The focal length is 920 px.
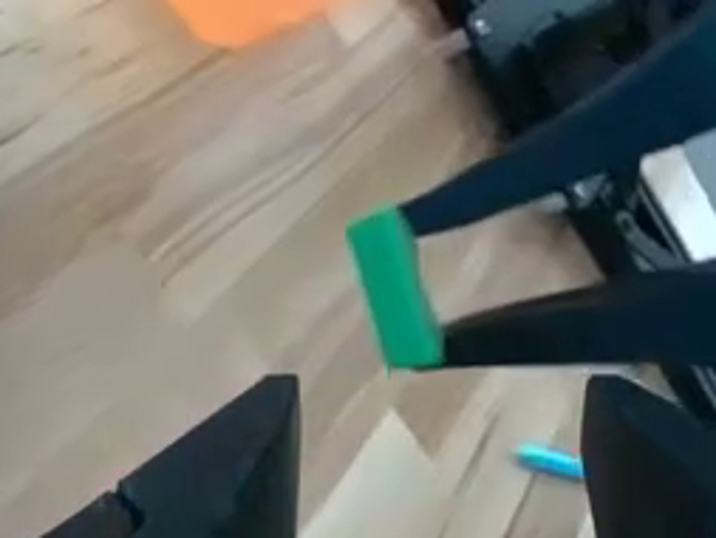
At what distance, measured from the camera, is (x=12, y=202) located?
12.07 inches

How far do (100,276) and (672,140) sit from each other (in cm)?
22.9

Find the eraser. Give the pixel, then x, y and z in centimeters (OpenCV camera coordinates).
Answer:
(391, 290), at (0.5, 0.3, 12.8)

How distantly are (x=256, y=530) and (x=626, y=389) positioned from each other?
1.81 inches

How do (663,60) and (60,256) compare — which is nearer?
(663,60)

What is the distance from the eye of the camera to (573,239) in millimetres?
547

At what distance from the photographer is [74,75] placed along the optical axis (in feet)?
1.107

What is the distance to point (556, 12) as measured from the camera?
1.757 feet

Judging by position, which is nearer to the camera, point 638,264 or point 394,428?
point 394,428

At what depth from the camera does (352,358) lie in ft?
1.297

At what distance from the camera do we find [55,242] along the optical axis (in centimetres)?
31.4

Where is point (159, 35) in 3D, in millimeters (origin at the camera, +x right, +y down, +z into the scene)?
(-80, -94, 370)

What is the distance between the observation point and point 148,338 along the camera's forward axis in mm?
328

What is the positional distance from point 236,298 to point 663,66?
0.245 m

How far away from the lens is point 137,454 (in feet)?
1.027

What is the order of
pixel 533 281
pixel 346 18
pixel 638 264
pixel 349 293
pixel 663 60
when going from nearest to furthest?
1. pixel 663 60
2. pixel 349 293
3. pixel 346 18
4. pixel 533 281
5. pixel 638 264

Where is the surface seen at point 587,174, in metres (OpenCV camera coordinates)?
(0.036, -0.015, 0.143)

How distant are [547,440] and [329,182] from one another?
18.0cm
